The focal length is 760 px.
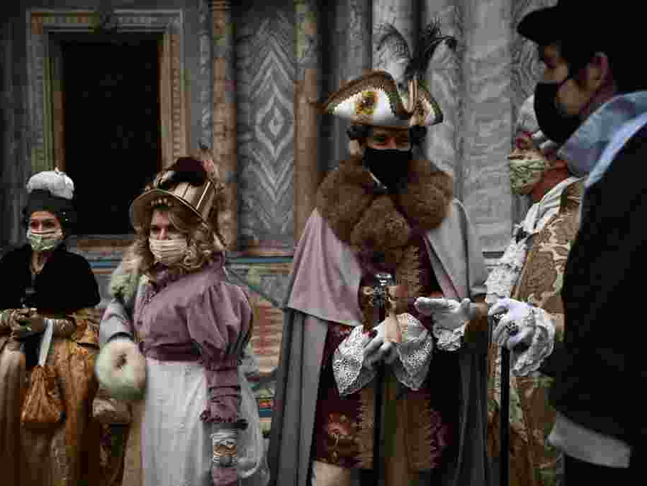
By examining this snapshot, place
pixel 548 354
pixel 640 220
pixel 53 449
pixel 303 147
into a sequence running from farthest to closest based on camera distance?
pixel 303 147 > pixel 53 449 > pixel 548 354 > pixel 640 220

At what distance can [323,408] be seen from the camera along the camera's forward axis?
3373 millimetres

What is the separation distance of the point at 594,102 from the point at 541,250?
129cm

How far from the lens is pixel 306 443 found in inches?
132

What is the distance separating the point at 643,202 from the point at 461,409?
217cm

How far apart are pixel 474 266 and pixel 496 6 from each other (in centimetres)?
316

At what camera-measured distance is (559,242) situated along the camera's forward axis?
9.39 ft

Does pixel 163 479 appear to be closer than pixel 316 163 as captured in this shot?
Yes

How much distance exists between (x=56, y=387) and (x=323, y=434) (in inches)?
54.3

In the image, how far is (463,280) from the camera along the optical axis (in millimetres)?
3391

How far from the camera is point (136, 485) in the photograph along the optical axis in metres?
3.19

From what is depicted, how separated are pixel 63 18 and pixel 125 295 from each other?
6485 mm

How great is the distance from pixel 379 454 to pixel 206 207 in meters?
1.31

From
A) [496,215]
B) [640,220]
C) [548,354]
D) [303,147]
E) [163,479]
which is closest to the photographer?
[640,220]

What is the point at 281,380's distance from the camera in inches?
136

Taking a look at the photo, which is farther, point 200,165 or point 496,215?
point 496,215

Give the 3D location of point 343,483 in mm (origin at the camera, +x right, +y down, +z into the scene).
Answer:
(89, 1048, 3296)

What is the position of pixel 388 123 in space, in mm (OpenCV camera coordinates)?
(286, -523, 3315)

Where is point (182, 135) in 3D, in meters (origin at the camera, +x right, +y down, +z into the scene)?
(-1.68, -1.28, 9.00)

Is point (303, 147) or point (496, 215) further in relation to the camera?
point (303, 147)

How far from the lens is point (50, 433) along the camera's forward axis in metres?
3.73

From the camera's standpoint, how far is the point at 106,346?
124 inches

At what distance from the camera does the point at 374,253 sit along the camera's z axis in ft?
10.9
